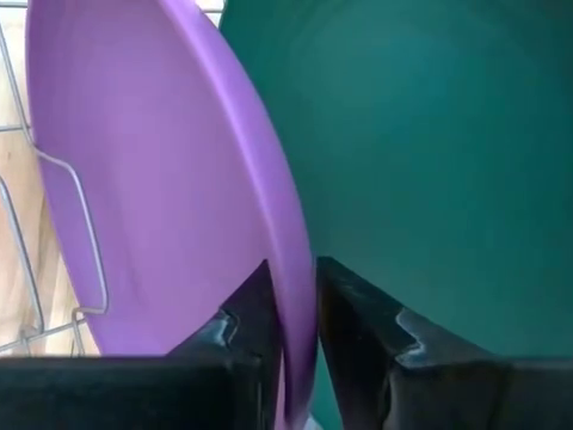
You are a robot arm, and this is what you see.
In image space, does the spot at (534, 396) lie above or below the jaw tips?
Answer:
below
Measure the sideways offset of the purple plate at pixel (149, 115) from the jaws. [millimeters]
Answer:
51 to the left
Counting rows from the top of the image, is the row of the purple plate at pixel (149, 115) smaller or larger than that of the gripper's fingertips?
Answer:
smaller
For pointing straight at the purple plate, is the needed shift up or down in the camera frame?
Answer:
up
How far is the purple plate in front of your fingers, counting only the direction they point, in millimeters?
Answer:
53
